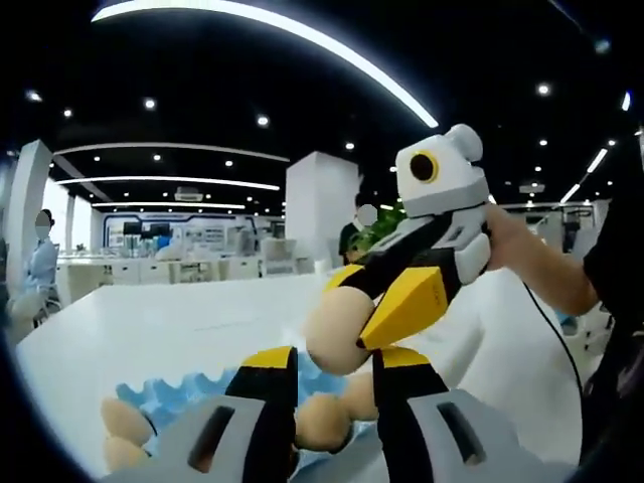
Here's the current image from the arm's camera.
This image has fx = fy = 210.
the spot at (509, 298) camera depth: 45.2 cm
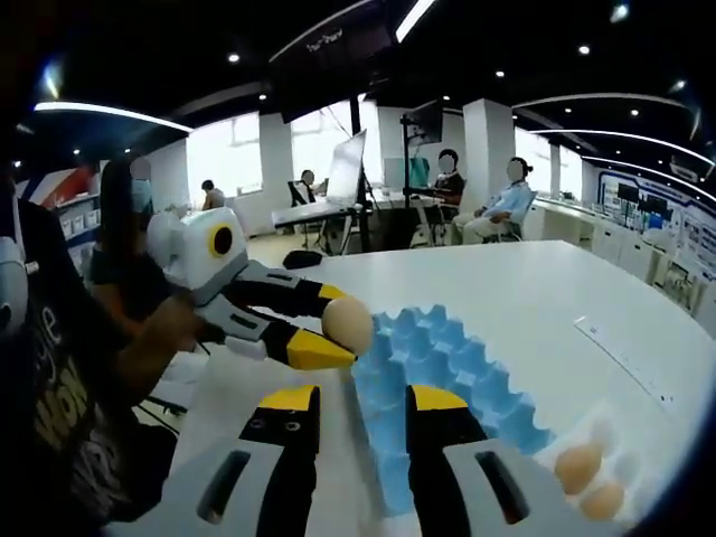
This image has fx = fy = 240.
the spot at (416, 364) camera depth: 22.0 cm
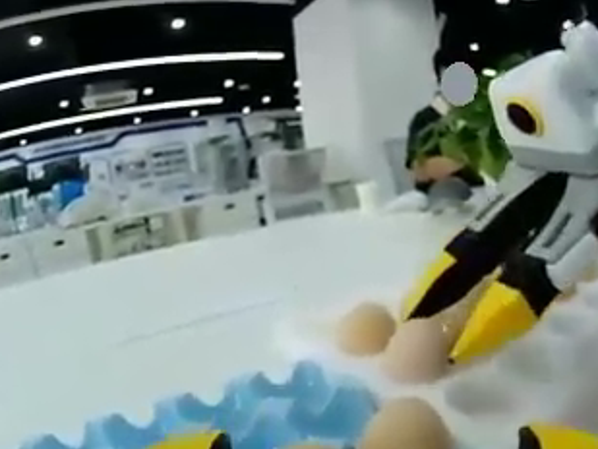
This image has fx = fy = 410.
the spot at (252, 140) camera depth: 594.3 cm
